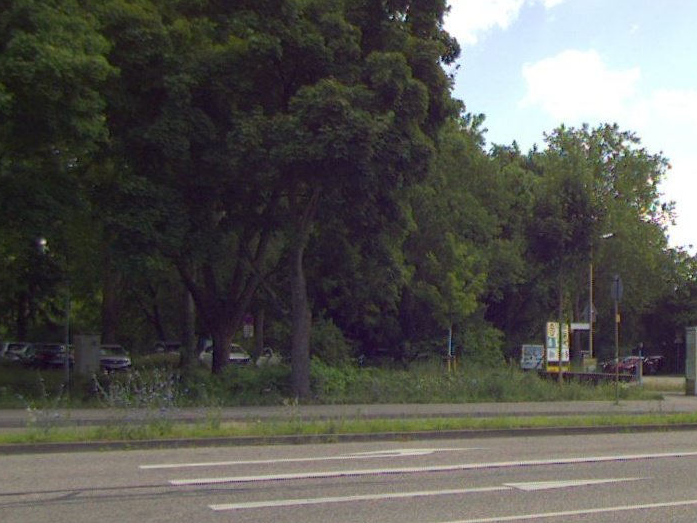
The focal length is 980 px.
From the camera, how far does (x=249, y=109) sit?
23.5 meters

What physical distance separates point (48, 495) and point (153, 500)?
1046mm

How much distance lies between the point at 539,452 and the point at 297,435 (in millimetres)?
3611

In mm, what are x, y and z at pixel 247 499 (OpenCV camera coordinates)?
(-849, 1964, 8508)

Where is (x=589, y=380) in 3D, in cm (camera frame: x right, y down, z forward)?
(787, 372, 3132)

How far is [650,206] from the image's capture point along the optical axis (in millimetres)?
70551

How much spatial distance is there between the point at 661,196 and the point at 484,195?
14335 millimetres

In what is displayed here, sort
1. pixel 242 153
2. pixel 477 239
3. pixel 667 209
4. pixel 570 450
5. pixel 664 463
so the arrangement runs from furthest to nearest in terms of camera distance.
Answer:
1. pixel 667 209
2. pixel 477 239
3. pixel 242 153
4. pixel 570 450
5. pixel 664 463

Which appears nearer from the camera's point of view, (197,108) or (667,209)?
(197,108)

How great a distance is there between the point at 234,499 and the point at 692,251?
6474 cm

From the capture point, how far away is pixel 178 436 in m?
13.1

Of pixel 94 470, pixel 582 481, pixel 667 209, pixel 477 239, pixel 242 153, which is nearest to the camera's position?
pixel 582 481

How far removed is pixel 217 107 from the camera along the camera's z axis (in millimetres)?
25765

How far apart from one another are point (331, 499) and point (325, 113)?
14.7 meters

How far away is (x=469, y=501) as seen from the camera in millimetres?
8308

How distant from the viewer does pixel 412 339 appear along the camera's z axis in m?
47.8

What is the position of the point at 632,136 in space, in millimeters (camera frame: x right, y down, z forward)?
(20166, -8565, 68531)

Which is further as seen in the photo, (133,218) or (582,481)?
(133,218)

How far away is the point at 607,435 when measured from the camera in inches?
548

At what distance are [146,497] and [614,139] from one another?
213ft

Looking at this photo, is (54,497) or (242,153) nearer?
(54,497)

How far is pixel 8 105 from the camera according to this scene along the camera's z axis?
23199mm

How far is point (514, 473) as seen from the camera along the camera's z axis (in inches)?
400
